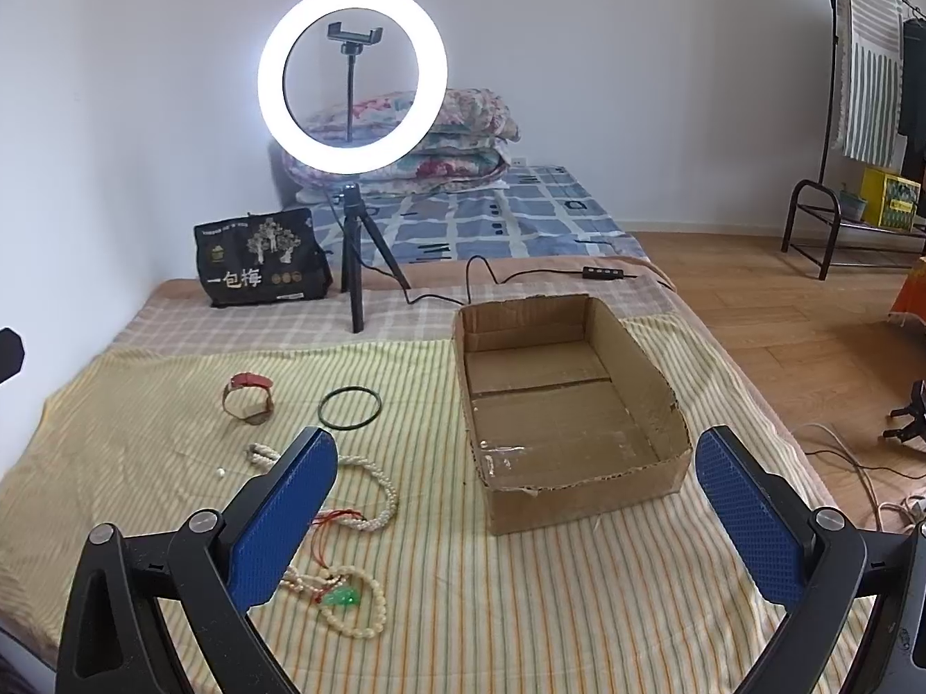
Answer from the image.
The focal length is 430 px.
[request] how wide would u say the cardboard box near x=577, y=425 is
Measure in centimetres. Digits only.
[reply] 19.1
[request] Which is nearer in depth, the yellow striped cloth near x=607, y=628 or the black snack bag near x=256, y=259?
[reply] yellow striped cloth
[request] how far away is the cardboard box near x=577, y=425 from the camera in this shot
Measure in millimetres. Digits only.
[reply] 394
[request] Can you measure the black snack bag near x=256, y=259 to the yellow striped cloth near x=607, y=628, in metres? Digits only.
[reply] 0.671
